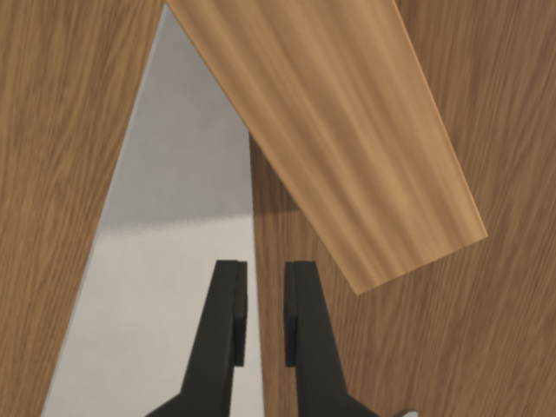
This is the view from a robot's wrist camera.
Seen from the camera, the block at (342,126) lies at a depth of 0.113 meters.
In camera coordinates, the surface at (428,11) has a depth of 0.159 meters.
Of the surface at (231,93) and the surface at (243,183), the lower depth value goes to the surface at (231,93).
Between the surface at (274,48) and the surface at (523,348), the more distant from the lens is the surface at (523,348).
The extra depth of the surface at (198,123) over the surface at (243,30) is 0.077 meters.
